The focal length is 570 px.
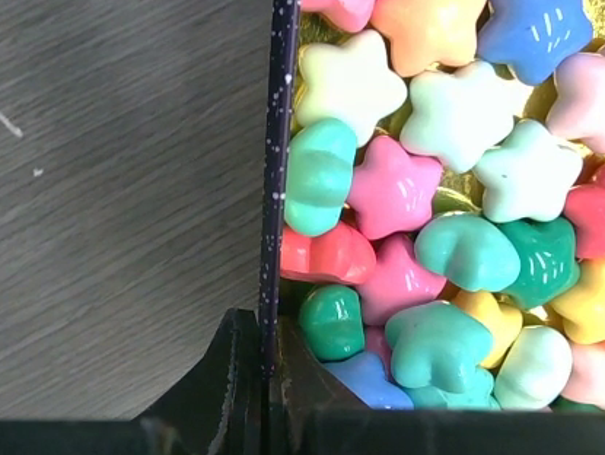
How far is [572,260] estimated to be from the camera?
13.5cm

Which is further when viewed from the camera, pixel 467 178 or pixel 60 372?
pixel 60 372

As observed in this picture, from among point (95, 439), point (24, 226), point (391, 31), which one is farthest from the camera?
point (24, 226)

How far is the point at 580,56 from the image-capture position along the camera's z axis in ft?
0.424

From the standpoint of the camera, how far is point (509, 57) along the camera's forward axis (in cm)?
12.7

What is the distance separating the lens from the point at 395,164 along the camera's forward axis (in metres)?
0.127

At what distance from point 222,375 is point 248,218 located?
10.6cm

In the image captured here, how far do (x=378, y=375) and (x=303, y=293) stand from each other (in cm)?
2.6

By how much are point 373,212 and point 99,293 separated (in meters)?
0.108

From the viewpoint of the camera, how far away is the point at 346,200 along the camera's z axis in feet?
0.430

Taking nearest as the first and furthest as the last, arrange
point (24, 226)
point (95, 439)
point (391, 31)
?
point (95, 439) < point (391, 31) < point (24, 226)

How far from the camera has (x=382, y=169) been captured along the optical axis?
127mm

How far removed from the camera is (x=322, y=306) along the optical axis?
130 millimetres

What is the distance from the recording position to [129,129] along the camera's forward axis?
191 mm

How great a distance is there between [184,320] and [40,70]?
9.5 centimetres

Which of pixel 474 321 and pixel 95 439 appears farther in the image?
pixel 474 321

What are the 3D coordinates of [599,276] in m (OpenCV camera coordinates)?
(0.070, 0.012, 0.137)

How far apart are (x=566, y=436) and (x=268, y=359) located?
75mm

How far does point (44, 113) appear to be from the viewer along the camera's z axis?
18.6 centimetres

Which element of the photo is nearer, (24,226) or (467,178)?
(467,178)

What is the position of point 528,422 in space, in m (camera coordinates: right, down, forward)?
(0.014, 0.012, 0.035)

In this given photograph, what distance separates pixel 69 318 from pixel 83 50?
89 mm

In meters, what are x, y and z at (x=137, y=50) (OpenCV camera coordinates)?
(-0.055, -0.059, 0.190)
